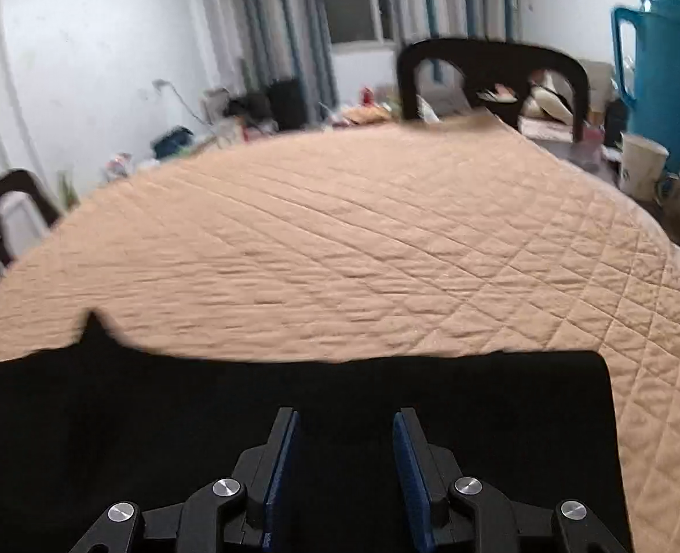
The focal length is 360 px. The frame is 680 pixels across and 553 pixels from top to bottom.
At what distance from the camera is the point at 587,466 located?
0.386ft

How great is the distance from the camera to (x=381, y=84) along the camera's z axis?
3784mm

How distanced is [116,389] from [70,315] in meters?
0.165

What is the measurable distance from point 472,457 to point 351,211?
259mm

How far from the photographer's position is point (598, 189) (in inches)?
12.09

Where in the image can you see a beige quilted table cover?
[376,240]

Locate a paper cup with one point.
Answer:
(642, 162)

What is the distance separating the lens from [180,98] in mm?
2586

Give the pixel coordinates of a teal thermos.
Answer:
[665, 55]

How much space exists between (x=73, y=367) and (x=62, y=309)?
13.0cm

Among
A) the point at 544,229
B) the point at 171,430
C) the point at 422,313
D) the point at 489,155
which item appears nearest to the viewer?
the point at 171,430

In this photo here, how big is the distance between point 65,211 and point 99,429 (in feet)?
6.179

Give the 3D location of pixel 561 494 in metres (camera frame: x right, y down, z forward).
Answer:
(0.097, 0.090, 0.111)

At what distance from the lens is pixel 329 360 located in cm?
19.8

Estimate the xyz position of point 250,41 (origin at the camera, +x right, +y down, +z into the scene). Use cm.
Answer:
(-106.2, -289.2, 355.8)

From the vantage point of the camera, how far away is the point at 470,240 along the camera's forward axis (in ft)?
0.924

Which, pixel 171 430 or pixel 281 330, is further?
pixel 281 330

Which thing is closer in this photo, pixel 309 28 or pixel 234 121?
pixel 234 121

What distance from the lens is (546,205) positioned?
317 mm

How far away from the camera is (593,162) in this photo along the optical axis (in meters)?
0.427
